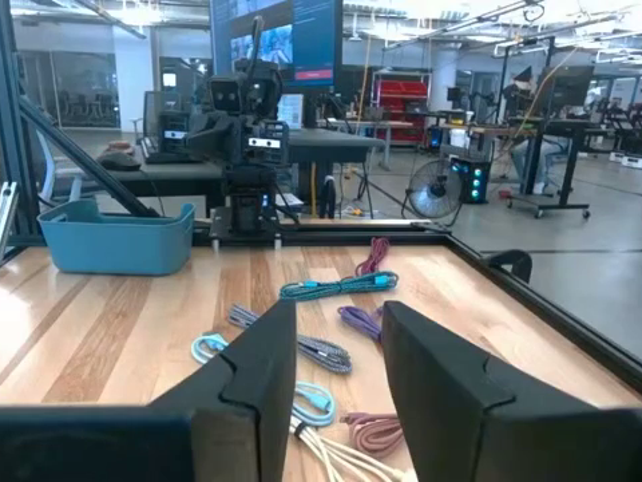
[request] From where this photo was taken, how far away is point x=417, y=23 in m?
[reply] 4.51 m
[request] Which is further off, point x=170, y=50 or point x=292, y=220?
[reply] point x=170, y=50
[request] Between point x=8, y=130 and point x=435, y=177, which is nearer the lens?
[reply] point x=8, y=130
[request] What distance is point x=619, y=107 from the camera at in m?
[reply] 4.95 m
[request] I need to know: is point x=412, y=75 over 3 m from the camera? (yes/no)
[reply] yes
